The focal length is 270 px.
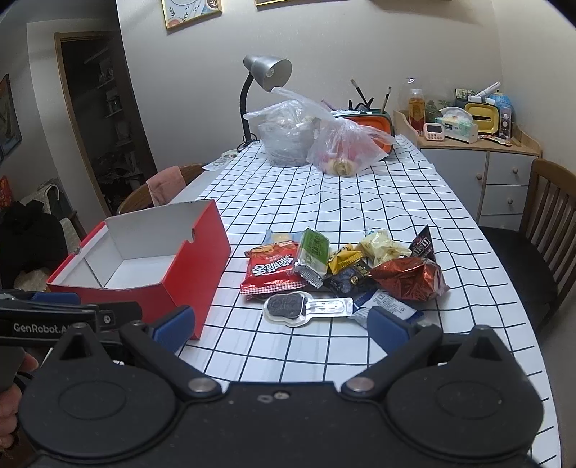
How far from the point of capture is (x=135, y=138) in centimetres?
245.1

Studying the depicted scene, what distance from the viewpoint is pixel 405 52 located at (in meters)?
0.835

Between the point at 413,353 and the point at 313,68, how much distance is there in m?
1.196

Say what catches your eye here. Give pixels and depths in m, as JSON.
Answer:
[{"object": "green wafer pack", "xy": [313, 252], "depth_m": 0.392}, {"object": "shiny red-brown bag", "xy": [410, 279], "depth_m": 0.296}, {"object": "dark cookie", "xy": [288, 306], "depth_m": 0.343}]

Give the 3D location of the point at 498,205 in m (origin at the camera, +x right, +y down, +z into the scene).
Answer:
(0.866, -0.162, 0.816)

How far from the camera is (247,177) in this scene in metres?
0.816

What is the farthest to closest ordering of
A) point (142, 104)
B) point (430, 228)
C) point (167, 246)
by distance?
point (142, 104), point (167, 246), point (430, 228)

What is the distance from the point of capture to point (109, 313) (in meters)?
0.145

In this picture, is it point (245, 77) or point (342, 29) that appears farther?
point (245, 77)

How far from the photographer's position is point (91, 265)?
439 millimetres

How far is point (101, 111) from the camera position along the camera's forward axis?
2576 millimetres

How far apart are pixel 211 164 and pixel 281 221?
23.76 inches

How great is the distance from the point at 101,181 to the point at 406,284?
12.357 ft

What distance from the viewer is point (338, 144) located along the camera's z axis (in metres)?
0.669

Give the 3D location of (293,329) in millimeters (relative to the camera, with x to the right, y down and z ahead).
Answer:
(13, 108, 329)

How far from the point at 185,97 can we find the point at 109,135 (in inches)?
103.24

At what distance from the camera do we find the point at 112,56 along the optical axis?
1904 mm

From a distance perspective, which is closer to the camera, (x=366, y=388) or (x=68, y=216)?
(x=366, y=388)
